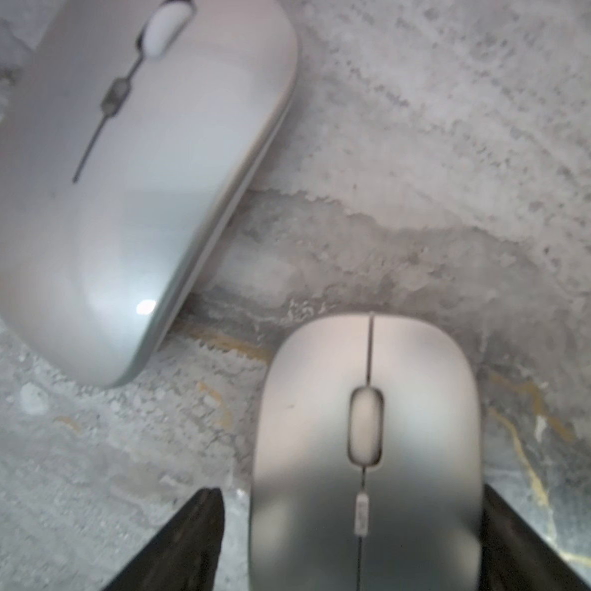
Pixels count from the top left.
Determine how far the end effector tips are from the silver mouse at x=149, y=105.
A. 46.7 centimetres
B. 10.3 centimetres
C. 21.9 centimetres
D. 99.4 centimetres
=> B
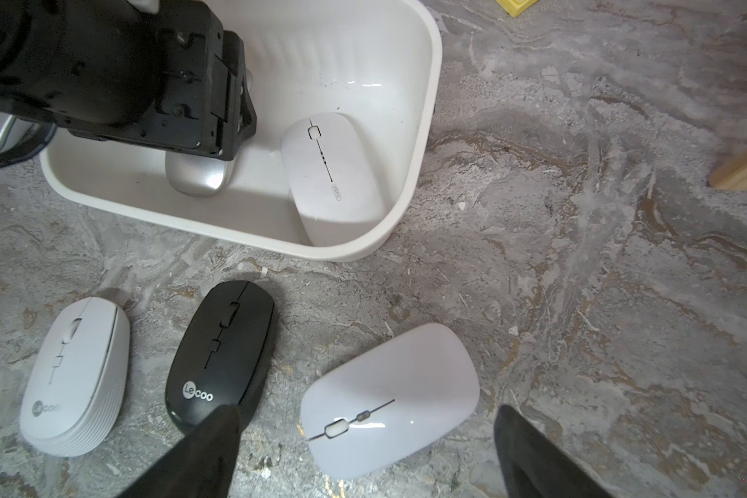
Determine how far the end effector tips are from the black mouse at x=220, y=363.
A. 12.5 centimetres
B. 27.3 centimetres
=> A
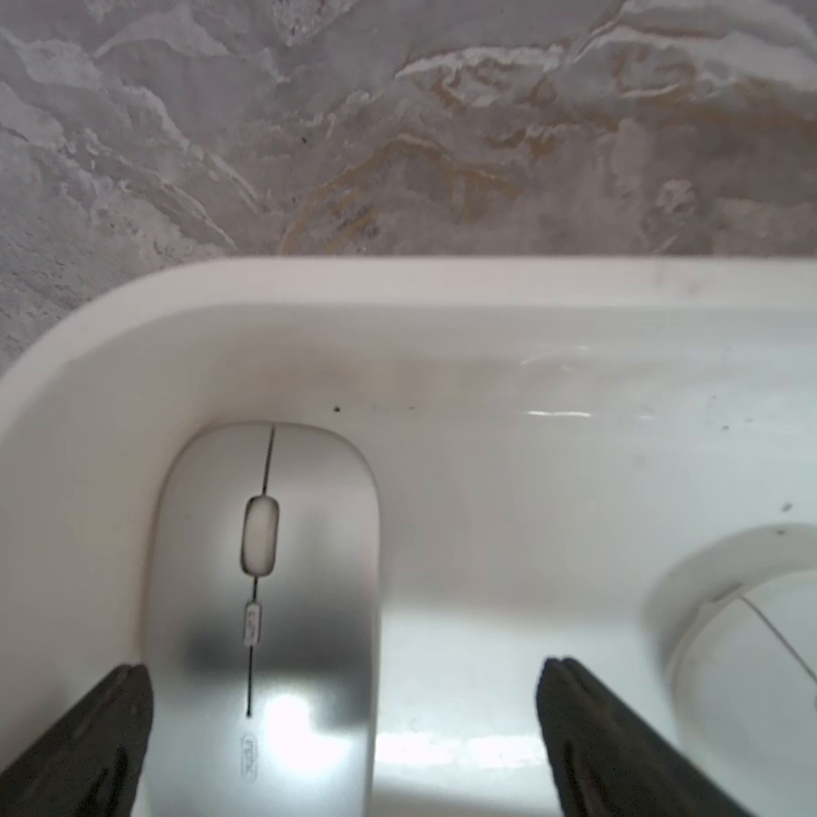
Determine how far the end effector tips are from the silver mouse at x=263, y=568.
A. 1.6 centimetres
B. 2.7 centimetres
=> B
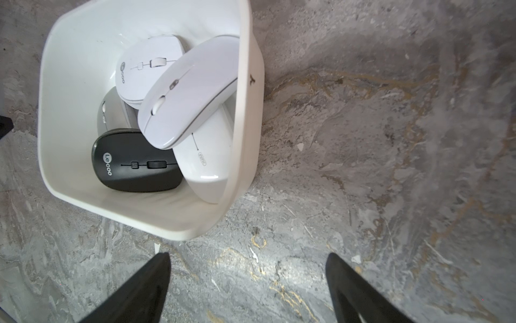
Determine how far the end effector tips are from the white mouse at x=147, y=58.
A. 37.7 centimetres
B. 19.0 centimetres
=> B
